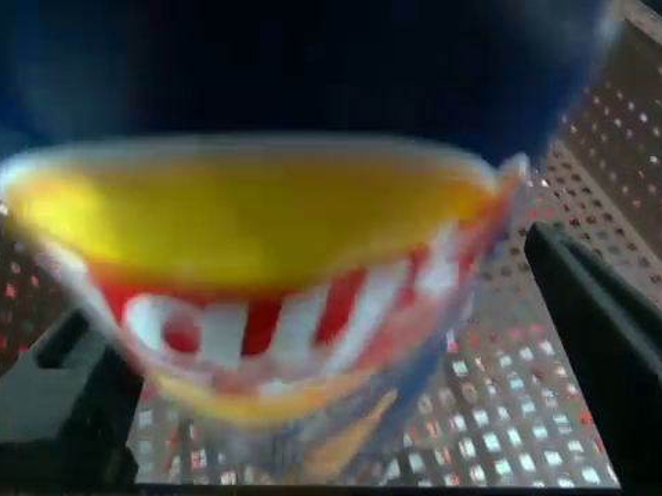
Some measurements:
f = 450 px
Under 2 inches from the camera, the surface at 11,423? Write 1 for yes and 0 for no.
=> 0
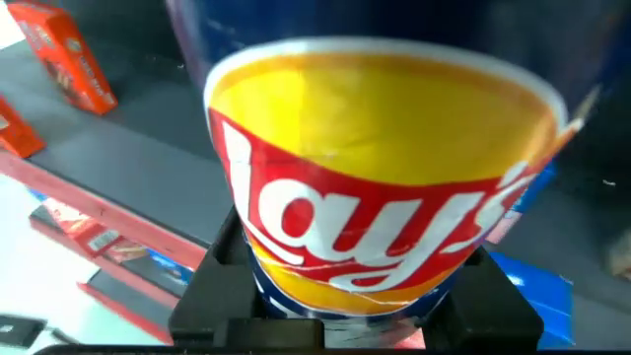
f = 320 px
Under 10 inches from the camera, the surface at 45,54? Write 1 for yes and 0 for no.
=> 0
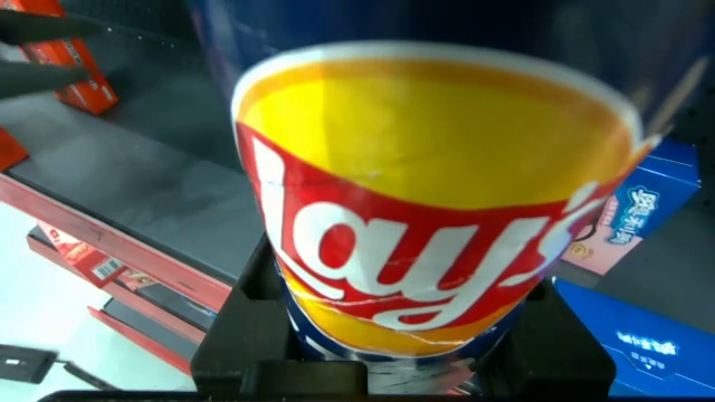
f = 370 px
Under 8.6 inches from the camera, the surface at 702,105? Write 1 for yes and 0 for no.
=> 0
